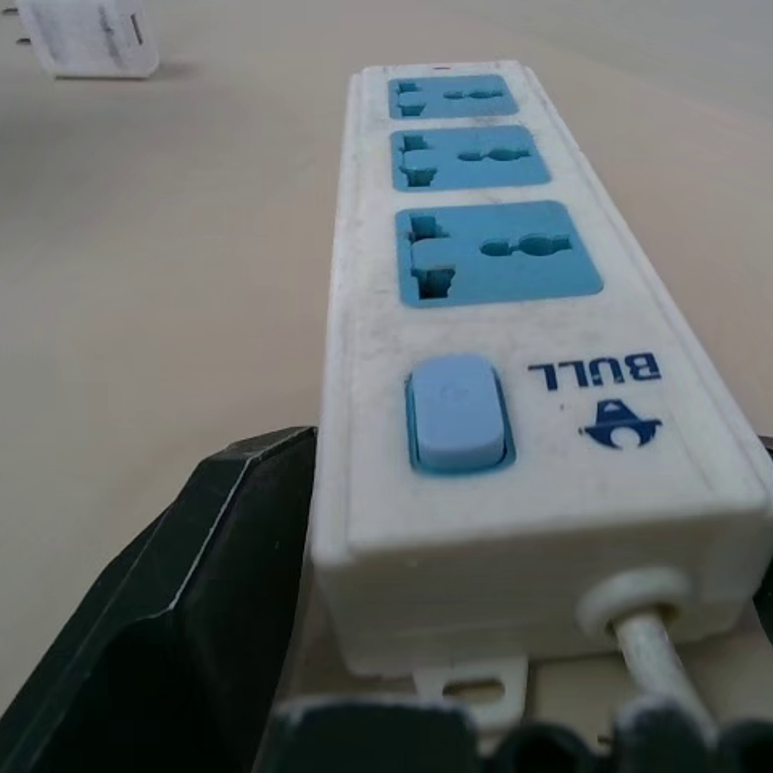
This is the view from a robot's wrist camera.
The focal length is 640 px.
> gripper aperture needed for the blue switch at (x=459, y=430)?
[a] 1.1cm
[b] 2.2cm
a
